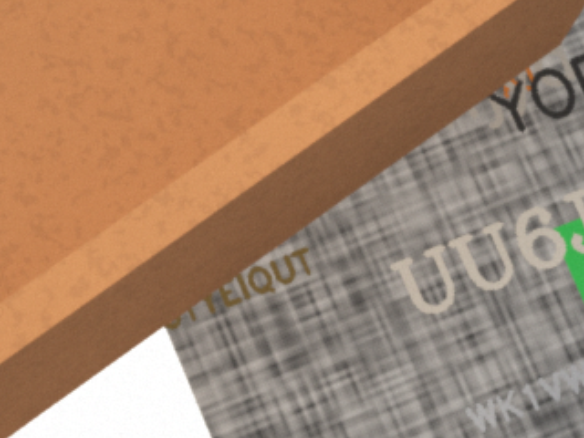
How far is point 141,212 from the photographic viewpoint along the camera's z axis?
58.7 centimetres

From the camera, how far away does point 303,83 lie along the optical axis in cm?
72.3

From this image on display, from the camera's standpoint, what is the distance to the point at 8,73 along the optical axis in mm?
715

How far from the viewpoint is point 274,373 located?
702 millimetres

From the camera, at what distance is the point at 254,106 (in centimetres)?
72.0

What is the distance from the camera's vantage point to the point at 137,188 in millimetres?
710

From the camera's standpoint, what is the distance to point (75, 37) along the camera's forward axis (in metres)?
0.720
